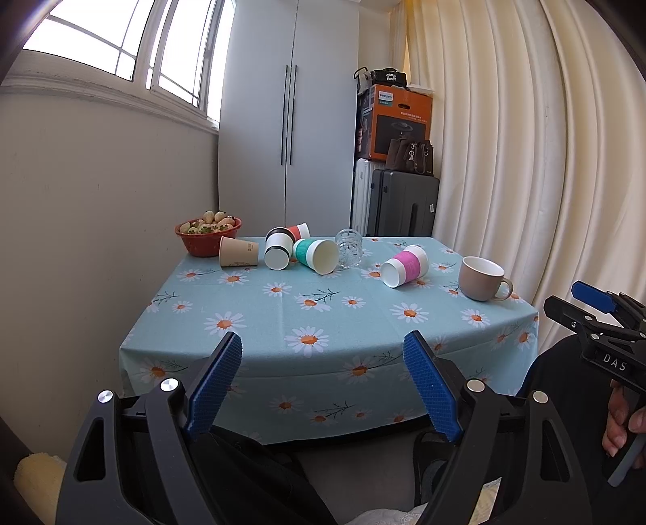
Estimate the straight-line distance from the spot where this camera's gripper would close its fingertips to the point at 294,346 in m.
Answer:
0.20

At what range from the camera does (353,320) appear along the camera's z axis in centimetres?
38.2

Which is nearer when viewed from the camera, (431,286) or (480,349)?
(480,349)

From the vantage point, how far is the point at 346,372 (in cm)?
33.1

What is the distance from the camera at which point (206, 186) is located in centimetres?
146.2

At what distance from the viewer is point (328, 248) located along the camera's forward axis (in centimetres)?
51.7

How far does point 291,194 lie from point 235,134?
2.019 feet

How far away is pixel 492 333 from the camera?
37.1 centimetres

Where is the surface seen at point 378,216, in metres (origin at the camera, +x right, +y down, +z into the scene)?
(0.337, -0.335, 1.524)

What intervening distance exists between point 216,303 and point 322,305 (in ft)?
0.61

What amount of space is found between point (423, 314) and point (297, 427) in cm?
29.8

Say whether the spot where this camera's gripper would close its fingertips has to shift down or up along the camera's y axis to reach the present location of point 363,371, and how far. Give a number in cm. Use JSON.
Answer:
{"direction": "down", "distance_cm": 11.2}

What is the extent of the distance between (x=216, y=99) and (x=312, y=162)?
88.2 cm

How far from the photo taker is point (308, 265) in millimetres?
526

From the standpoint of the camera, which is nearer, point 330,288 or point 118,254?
point 330,288

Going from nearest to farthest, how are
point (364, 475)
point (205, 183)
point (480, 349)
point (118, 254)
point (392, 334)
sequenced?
point (392, 334)
point (480, 349)
point (364, 475)
point (118, 254)
point (205, 183)

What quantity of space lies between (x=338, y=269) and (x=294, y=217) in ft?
4.46

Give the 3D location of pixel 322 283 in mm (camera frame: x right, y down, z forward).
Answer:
(-5, 26, 493)

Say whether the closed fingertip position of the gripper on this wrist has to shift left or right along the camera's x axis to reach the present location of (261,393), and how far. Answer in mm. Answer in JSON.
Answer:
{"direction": "left", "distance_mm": 92}

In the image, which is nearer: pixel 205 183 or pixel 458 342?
pixel 458 342

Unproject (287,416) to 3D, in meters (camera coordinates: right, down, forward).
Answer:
(-0.062, 0.241, 0.357)

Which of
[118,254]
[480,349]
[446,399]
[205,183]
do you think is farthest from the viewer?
[205,183]

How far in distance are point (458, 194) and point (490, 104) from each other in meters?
0.57

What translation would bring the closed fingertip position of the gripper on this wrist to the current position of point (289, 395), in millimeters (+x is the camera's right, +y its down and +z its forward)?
(-53, 152, 205)

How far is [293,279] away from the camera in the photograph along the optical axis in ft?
1.65

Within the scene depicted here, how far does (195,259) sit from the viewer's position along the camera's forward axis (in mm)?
563

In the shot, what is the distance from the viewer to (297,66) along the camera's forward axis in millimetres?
1343
